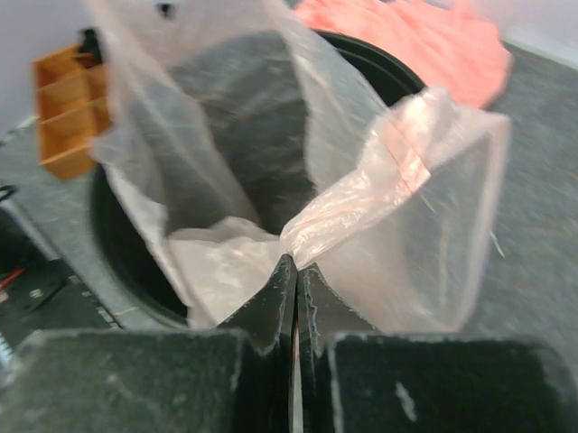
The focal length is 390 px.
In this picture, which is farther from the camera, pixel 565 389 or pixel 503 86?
pixel 503 86

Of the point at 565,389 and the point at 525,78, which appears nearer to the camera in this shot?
the point at 565,389

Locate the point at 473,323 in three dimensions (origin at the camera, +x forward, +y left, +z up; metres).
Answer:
(0.433, -0.209, -0.121)

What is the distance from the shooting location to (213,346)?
3.3cm

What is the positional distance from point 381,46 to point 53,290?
605mm

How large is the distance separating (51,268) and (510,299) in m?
0.60

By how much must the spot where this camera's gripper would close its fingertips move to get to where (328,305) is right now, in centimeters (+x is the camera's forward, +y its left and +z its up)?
(-5.7, -0.6, -0.4)

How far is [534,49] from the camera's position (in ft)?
1.97

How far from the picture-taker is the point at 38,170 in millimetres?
656

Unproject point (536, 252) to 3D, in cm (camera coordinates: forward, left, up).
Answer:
(45.6, -29.7, -4.3)

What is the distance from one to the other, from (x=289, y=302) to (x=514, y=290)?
0.43m

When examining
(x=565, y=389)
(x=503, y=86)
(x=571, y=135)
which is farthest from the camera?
(x=503, y=86)

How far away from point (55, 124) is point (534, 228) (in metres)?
0.72

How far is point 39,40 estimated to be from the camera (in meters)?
0.72

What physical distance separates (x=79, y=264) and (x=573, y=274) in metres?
0.64

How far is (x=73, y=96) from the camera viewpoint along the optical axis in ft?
2.29

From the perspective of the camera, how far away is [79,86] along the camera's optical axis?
68.6 centimetres

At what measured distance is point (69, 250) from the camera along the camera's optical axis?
57.3cm

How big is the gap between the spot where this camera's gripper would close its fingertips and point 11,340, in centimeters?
54.0

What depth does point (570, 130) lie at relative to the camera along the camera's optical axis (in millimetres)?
521

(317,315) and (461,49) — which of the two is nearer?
(317,315)

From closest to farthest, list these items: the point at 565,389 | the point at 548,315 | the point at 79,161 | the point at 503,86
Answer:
the point at 565,389, the point at 548,315, the point at 503,86, the point at 79,161

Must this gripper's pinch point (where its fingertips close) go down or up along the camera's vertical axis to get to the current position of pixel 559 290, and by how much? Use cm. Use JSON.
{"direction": "down", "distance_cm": 6.8}

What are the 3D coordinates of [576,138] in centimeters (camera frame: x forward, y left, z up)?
(51.5, -39.2, 10.6)

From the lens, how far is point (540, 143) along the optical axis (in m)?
0.52

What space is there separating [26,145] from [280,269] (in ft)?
2.42

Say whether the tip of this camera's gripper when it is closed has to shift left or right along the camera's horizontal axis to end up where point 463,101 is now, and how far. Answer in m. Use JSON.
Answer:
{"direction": "right", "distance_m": 0.244}
